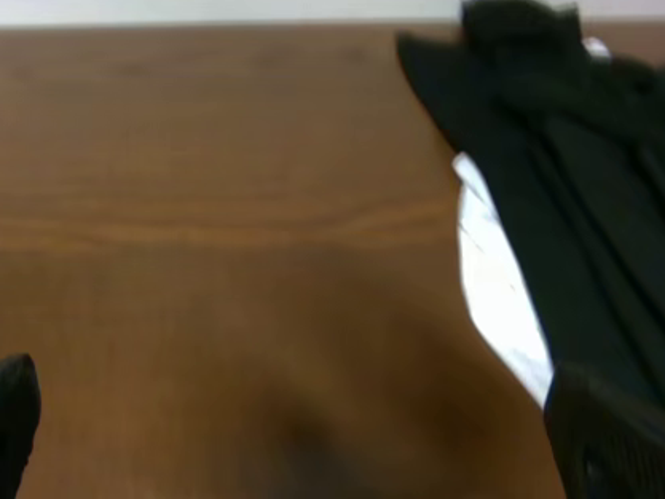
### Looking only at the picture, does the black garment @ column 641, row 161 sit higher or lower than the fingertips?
higher

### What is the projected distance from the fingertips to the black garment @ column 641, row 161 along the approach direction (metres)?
0.242

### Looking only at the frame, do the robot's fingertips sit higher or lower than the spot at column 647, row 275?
lower

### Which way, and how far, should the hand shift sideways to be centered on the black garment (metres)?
0.223 right

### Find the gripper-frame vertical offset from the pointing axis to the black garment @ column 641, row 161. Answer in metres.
0.037 down

